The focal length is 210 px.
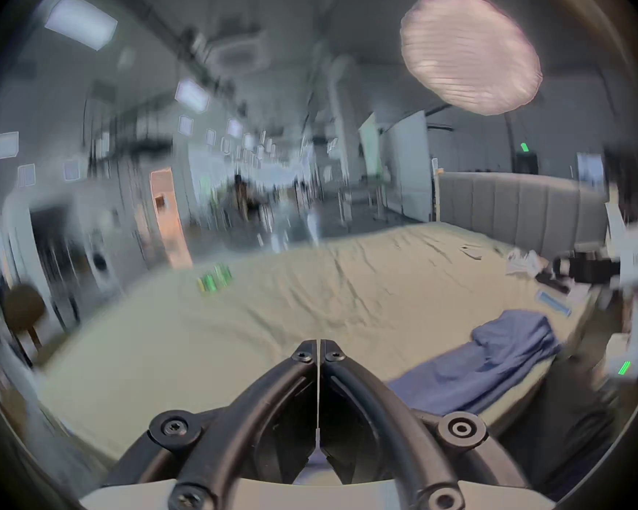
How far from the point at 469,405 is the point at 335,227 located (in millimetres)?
3544

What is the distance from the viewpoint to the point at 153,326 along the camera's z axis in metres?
0.512

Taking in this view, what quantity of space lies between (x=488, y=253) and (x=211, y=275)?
127.2 cm

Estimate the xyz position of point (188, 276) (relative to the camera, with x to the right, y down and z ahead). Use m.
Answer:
(-0.651, 0.112, 0.908)

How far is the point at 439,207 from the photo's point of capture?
4.282ft

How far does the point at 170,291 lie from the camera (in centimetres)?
74.9

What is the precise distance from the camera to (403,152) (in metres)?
3.237

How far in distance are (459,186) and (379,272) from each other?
86.0 cm

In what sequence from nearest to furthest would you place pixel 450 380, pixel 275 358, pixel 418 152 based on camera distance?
pixel 450 380, pixel 275 358, pixel 418 152

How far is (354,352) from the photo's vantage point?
41.5cm

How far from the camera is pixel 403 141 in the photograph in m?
3.135

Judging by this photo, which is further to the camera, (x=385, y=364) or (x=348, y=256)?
(x=348, y=256)

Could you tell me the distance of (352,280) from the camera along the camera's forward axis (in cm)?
72.8

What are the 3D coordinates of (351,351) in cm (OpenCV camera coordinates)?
(7.1, 21.1, 41.8)

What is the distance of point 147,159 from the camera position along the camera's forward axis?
5173 millimetres

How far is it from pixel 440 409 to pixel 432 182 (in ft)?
10.193

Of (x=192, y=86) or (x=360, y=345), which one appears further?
(x=192, y=86)

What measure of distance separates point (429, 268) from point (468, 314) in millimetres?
306

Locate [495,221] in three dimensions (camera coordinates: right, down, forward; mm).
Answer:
(941, -172, 841)

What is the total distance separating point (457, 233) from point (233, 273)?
1261 mm

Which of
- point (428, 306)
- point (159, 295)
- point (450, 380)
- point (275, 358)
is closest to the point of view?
point (450, 380)

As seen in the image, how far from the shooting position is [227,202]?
206.30 inches
